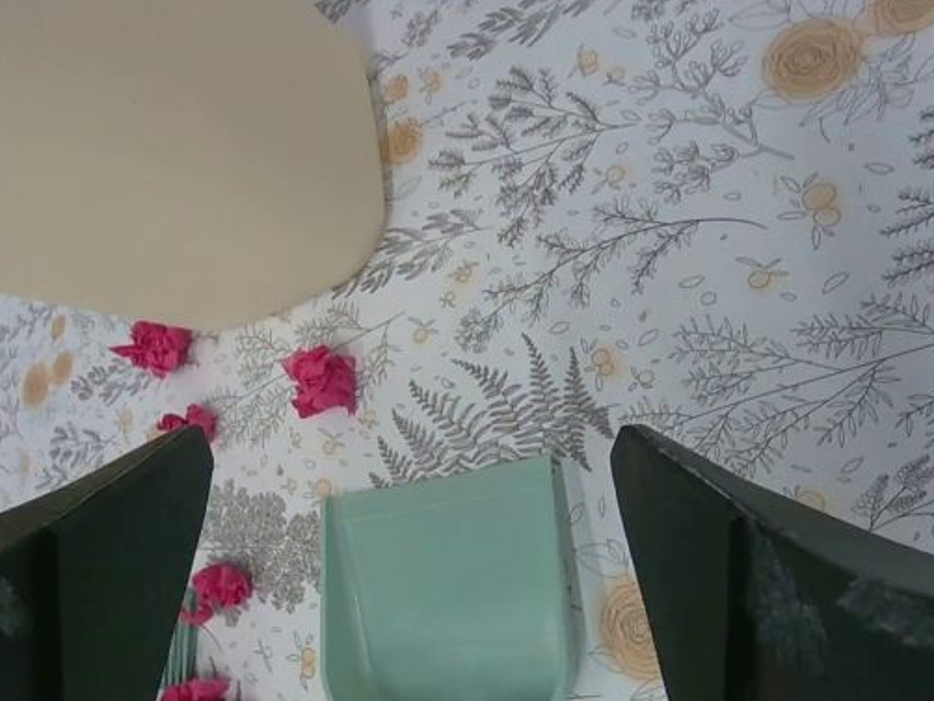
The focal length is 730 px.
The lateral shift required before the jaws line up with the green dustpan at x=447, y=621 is 19 mm right.
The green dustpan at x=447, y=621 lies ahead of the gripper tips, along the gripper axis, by 53 mm.
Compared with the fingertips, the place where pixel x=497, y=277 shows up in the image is higher.
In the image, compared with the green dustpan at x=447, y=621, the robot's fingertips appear higher.
